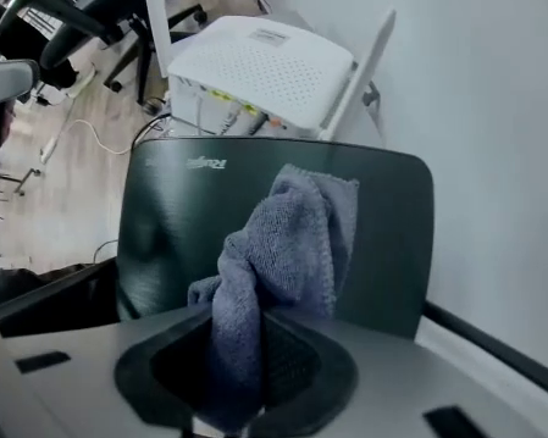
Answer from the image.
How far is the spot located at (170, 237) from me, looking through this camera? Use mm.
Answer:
Estimated at 119mm.
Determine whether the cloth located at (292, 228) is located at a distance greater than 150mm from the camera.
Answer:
No.
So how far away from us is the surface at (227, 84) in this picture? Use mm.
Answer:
The surface at (227, 84) sits about 145mm away.
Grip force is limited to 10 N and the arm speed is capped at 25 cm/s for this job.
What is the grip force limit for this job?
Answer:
The grip force limit is 10 N.
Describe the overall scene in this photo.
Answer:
A gripper is over a dark, smooth panel with a crumpled fabric item between its jaws. Behind the panel is a white electronic device with antennas and colored ports. A pale wall is on the right, and office chair bases and cords are on a wood-look floor on the left.
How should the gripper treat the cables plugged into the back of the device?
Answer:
Avoid pulling or snagging them.
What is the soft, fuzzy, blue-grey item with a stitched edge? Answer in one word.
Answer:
Towel
